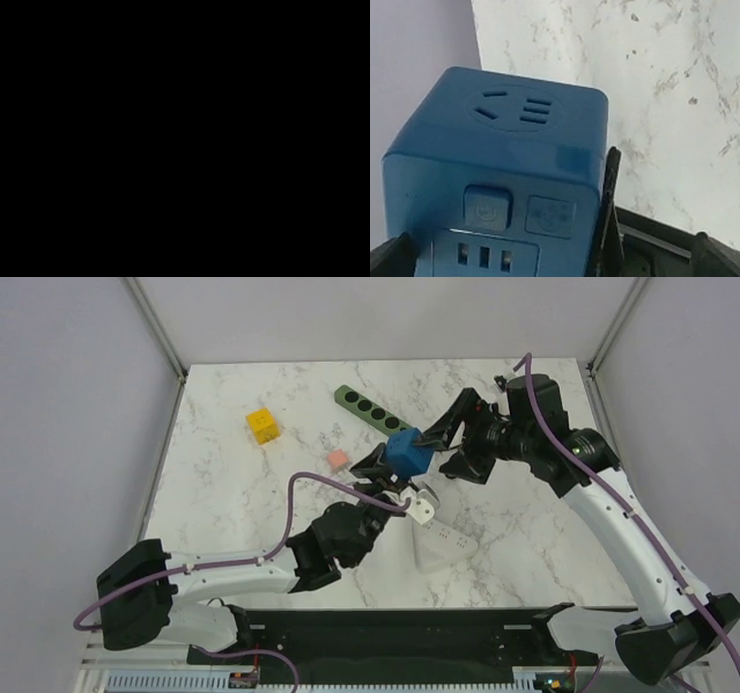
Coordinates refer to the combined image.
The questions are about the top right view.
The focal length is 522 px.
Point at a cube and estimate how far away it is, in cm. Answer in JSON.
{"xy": [501, 204], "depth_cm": 13.6}
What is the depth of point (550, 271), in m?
0.151
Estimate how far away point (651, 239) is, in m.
0.590
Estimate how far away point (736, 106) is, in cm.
44.6
